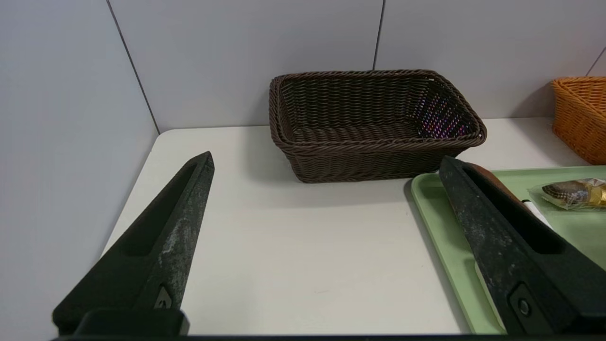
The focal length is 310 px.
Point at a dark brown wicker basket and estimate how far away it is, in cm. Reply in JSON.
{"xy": [374, 123], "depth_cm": 58.0}
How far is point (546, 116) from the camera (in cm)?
61.8
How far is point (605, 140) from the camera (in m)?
0.470
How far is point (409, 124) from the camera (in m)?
0.576
